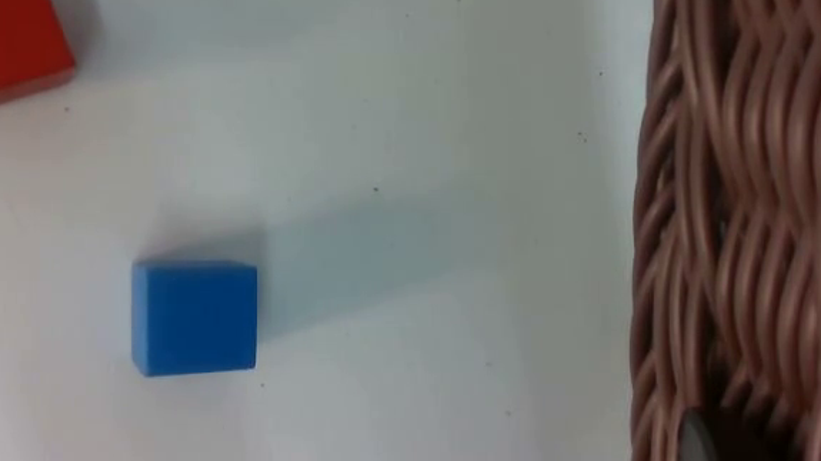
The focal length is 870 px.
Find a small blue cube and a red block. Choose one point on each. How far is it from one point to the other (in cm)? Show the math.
Small blue cube: pixel (194, 320), depth ≈ 23.1 cm
Red block: pixel (17, 29), depth ≈ 21.4 cm
Offset in the image plane ≈ 8.2 cm
Depth offset = 23.1 - 21.4 = 1.7 cm
Distance = sqrt(offset in the image plane^2 + depth offset^2) = sqrt(8.2^2 + 1.7^2) = 8.4 cm
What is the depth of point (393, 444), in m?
0.286
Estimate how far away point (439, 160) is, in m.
0.294
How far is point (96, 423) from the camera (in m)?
0.247
